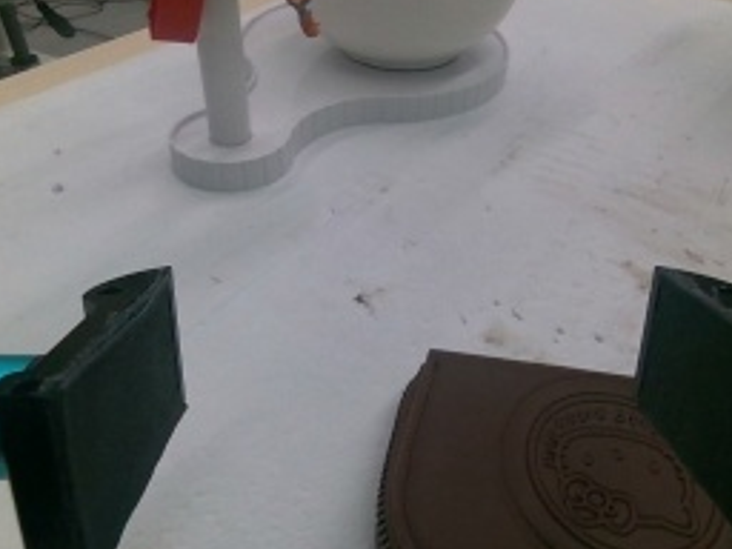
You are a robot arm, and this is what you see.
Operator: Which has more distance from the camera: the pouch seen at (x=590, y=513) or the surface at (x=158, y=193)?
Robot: the surface at (x=158, y=193)
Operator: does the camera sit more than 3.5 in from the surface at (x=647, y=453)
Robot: yes
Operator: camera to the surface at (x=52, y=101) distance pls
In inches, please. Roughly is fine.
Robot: approx. 14 in
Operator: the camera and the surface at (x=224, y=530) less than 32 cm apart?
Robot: yes
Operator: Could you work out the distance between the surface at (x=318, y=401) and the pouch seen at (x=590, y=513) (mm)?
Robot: approx. 89 mm
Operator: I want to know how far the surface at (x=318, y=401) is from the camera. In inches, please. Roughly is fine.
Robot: approx. 8 in
